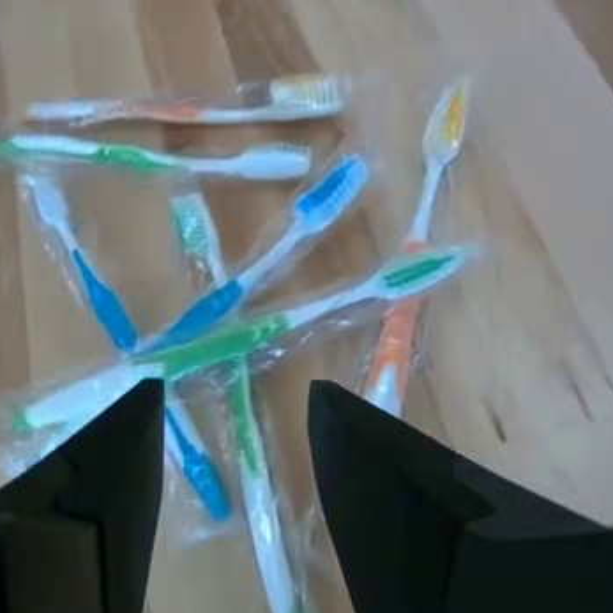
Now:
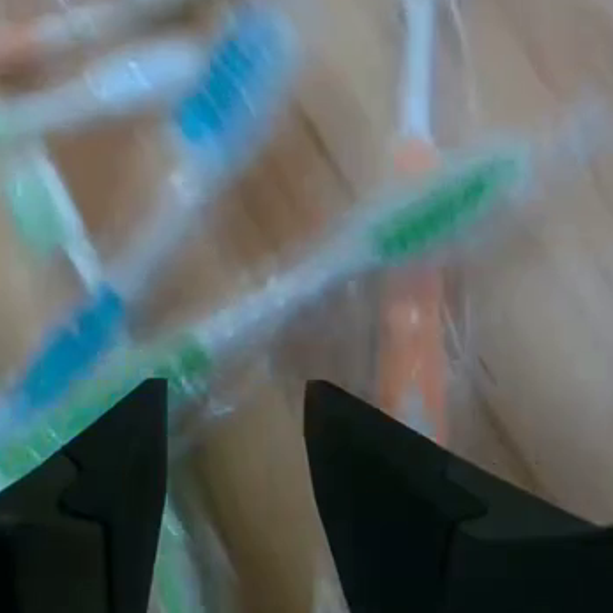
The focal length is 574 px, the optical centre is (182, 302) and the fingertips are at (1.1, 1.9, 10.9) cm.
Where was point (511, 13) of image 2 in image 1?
[477, 183]
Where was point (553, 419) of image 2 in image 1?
[455, 390]
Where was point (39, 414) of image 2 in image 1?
[175, 348]
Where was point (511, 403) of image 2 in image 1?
[438, 380]
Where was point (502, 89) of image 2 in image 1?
[465, 220]
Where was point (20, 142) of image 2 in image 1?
[181, 180]
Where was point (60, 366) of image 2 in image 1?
[194, 321]
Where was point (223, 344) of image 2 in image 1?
[292, 325]
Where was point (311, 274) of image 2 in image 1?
[348, 295]
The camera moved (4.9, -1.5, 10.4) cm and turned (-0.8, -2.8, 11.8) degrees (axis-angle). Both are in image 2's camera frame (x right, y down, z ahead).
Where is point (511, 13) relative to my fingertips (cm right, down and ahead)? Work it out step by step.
Same point in image 1: (477, 183)
Lens distortion: small
With the camera's turn undone = (477, 183) rotated by (0.8, 2.8, -11.8) degrees = (482, 109)
Disparity in y = 109 - 13 = 96 px
Pixels from centre = 109 - 302 = -193 px
Depth = (focal length * move down - pixels from centre * move ahead) / disparity = (574 * (-1.5) - (-193) * 10.4) / 96 = (-861 - (-2007.2)) / 96 = 1146.2 / 96 = 11.9 cm
Right of the camera = (x - centre x) * depth / focal length = (511 - 182) * 11.9 / 574 = 6.8 cm
Down from the camera = (y - centre y) * depth / focal length = (13 - 302) * 11.9 / 574 = -6.0 cm
Offset = (right, down, depth) - fingertips = (6.8, -6.0, 11.9) - (1.1, 1.9, 10.9) = (5.7, -7.9, 1.0) cm
Would closing now pinch that exact spot? no
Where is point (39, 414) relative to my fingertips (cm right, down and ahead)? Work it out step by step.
Same point in image 1: (175, 348)
Lens distortion: small
With the camera's turn undone = (175, 348) rotated by (0.8, 2.8, -11.8) degrees = (212, 338)
Disparity in x = 212 - 39 = 173 px
Pixels from centre = 212 - 182 = 30 px
Depth = (focal length * move right - pixels from centre * move ahead) / disparity = (574 * 4.9 - 30 * 10.4) / 173 = (2812.6 - 312) / 173 = 2500.6 / 173 = 14.5 cm
Right of the camera = (x - centre x) * depth / focal length = (39 - 182) * 14.5 / 574 = -3.6 cm
Down from the camera = (y - centre y) * depth / focal length = (414 - 302) * 14.5 / 574 = 2.8 cm
Offset = (right, down, depth) - fingertips = (-3.6, 2.8, 14.5) - (1.1, 1.9, 10.9) = (-4.7, 0.9, 3.6) cm
Would closing now pinch that exact spot? no
